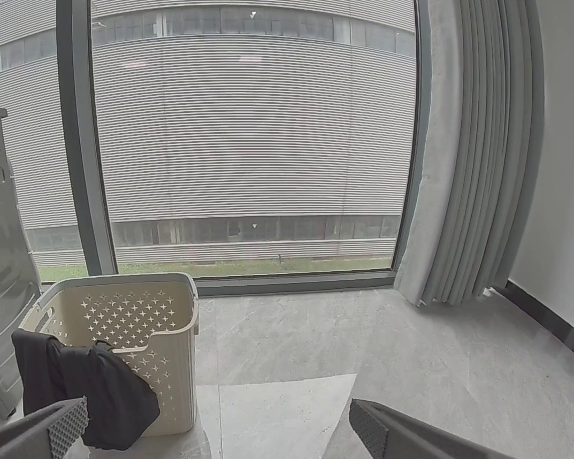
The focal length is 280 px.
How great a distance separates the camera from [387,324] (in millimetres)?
1131

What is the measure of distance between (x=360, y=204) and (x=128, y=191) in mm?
1059

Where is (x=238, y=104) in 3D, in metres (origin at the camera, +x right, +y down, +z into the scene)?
(-0.175, -0.505, 1.069)

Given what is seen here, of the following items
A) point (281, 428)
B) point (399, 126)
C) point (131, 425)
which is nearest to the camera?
point (131, 425)

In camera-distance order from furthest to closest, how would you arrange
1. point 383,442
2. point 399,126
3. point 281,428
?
point 399,126 → point 281,428 → point 383,442

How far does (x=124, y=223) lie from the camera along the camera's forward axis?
3.532 feet

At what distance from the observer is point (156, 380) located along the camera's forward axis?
0.463m

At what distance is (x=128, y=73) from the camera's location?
2.952ft

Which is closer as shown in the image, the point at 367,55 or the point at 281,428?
the point at 281,428

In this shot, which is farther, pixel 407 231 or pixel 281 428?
pixel 407 231

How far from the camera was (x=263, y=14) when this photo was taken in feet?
3.223

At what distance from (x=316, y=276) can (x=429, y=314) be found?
1.853 feet

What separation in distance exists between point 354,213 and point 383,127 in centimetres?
42.0

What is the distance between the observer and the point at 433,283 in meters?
1.222

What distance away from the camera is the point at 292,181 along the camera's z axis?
4.058 feet

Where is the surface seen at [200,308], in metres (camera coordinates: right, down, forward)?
(-0.359, 0.339, 1.114)

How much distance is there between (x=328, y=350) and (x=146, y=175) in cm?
98.4

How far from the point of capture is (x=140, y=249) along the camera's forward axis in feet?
3.714

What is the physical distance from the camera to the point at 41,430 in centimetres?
4.6

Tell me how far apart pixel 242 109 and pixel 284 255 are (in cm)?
68.0

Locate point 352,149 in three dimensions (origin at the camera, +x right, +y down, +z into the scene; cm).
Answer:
(29.9, -35.6, 126.7)

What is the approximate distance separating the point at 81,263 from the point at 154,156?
619 millimetres

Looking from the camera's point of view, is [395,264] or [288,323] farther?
[395,264]
